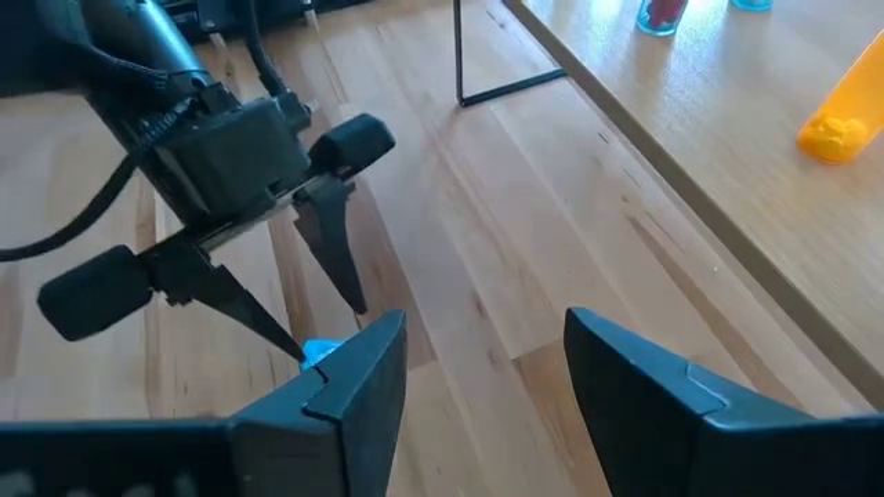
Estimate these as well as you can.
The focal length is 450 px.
**Question:** How far are the tips of the gripper jaws from the orange bottle (inches)? Digits only.
**Answer:** 7.0

